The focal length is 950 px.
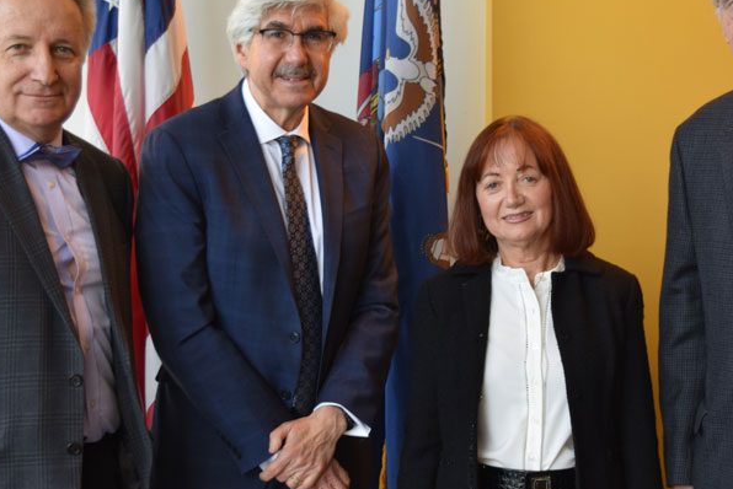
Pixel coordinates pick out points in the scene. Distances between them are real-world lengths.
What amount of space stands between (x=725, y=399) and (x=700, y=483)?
0.19 meters

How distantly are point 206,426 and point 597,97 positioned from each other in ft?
5.38

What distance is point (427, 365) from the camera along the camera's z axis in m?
2.01

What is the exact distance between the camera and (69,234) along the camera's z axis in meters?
1.80

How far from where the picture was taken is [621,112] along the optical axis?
2.90m

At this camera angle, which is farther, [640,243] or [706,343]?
[640,243]

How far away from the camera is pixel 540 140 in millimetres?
2028

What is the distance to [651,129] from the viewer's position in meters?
2.90

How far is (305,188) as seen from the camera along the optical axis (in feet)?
6.74

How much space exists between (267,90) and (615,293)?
2.80 feet

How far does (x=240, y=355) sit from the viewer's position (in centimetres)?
190

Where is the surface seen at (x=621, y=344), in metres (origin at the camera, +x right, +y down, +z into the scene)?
(0.54, 0.21, 1.97)

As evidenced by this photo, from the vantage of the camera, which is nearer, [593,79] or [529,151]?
[529,151]

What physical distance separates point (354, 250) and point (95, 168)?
556 mm

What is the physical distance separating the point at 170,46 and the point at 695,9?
1.58m

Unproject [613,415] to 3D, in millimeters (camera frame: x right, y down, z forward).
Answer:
(512, 356, 1946)

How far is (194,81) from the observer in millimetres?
3014

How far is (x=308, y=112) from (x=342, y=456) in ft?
2.49

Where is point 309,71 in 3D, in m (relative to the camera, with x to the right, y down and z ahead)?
(-0.12, -0.36, 2.01)

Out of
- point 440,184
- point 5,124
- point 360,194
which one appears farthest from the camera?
point 440,184

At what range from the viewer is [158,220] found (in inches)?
76.7

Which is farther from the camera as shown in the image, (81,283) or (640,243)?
(640,243)

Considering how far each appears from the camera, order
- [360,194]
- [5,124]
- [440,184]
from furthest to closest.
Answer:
[440,184], [360,194], [5,124]
